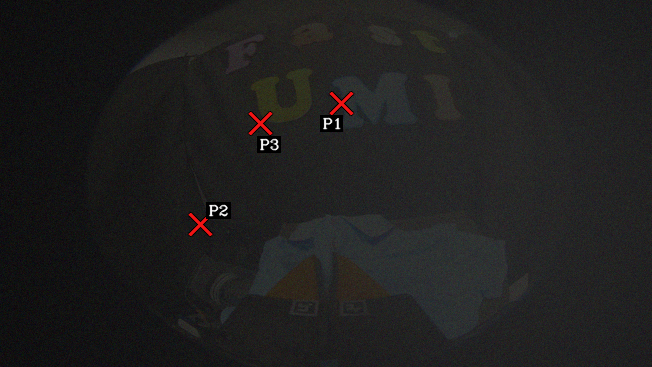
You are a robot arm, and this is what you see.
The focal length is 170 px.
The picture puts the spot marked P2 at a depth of 15 inches.
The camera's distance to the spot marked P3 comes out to 29 inches.
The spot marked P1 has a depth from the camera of 26 inches.
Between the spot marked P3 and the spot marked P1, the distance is 16 inches.
